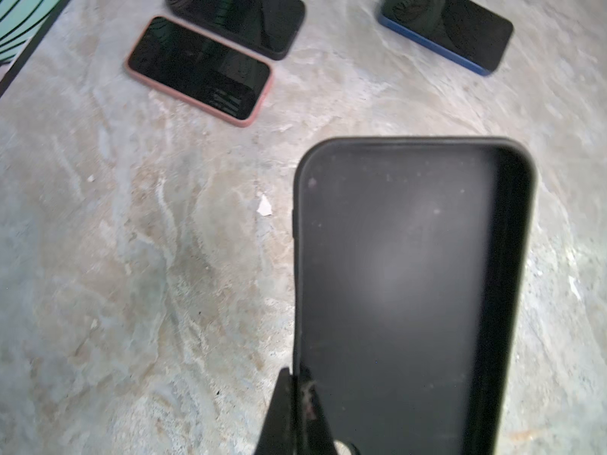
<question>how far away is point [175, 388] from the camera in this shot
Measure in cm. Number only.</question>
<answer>22.4</answer>
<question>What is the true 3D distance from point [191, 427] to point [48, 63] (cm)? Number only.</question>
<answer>38.9</answer>
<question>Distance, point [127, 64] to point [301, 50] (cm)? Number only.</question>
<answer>18.9</answer>
